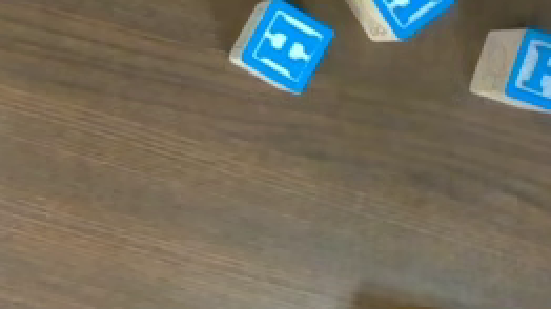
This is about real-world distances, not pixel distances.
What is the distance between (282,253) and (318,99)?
7.4 cm

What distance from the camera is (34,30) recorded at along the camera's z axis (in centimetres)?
28.8

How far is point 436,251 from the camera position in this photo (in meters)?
0.345

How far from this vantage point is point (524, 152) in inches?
13.69

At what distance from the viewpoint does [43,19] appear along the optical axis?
0.288 metres

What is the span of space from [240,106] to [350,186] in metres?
0.065

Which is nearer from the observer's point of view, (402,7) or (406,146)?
(402,7)

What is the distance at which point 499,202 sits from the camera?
1.143 feet

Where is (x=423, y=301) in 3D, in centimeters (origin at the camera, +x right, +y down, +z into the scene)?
(7.1, 7.2, 34.7)

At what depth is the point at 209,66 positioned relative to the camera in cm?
30.8

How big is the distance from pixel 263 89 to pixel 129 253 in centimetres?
9.8

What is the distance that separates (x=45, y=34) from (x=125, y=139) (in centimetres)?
5.8

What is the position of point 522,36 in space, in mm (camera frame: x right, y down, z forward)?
(104, -50, 306)

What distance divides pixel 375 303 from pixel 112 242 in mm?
131

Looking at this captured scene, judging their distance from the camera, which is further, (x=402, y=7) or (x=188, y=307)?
(x=188, y=307)

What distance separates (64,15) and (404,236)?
19.0 cm

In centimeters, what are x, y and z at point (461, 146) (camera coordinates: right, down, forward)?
(8.7, -0.4, 34.0)

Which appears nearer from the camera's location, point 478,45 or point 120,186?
point 120,186

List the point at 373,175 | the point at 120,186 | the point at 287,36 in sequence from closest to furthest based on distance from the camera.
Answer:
the point at 287,36, the point at 120,186, the point at 373,175

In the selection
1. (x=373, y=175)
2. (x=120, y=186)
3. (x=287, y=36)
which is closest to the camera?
(x=287, y=36)

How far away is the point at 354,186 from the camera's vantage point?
0.331 meters

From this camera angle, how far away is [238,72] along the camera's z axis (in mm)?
311

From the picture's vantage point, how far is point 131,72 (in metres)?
0.300
